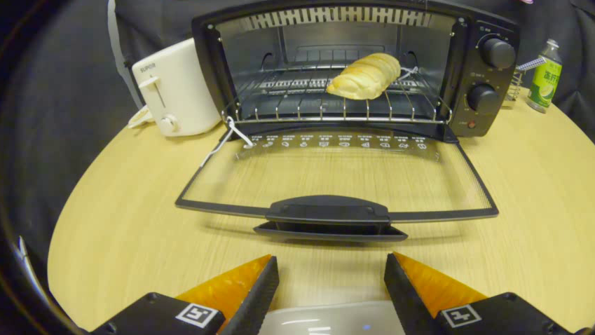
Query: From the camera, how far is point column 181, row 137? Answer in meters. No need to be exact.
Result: 0.33 metres
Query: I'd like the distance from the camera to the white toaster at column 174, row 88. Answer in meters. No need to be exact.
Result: 0.25 metres
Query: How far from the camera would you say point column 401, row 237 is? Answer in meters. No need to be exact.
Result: 0.13 metres
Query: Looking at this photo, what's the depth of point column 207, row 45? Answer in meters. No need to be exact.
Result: 0.18 metres
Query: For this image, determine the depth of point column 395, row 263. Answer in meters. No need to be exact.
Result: 0.12 metres
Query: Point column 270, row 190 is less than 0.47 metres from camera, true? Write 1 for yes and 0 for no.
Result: 1
